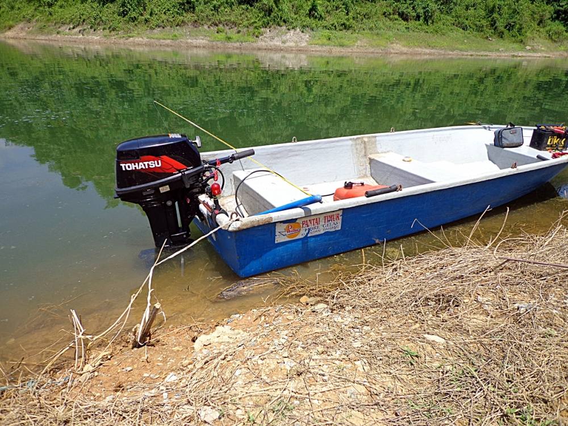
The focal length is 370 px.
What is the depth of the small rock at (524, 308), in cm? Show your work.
Edge pixels: (515, 307), (534, 306)
Physical size ≈ 14.7 cm
Size in pixels = sqrt((534 - 515)^2 + (307 - 306)^2) = 19 px
Distance from the camera = focal length * physical size / size in pixels = 370 * 14.7 / 19 = 286.3 cm
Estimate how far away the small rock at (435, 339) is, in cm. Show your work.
Edge pixels: (423, 336), (445, 341)
Physical size ≈ 16.1 cm
Size in pixels = sqrt((445 - 423)^2 + (341 - 336)^2) = 23 px
Distance from the camera = focal length * physical size / size in pixels = 370 * 16.1 / 23 = 259.0 cm
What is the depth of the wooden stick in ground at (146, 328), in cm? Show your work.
Edge pixels: (156, 303), (138, 347)
Physical size ≈ 37.4 cm
Size in pixels = sqrt((156 - 138)^2 + (347 - 303)^2) = 48 px
Distance from the camera = focal length * physical size / size in pixels = 370 * 37.4 / 48 = 288.3 cm
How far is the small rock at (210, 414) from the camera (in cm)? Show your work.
Edge pixels: (198, 414), (220, 414)
Physical size ≈ 12.5 cm
Size in pixels = 220 - 198 = 22 px
Distance from the camera = focal length * physical size / size in pixels = 370 * 12.5 / 22 = 210.2 cm
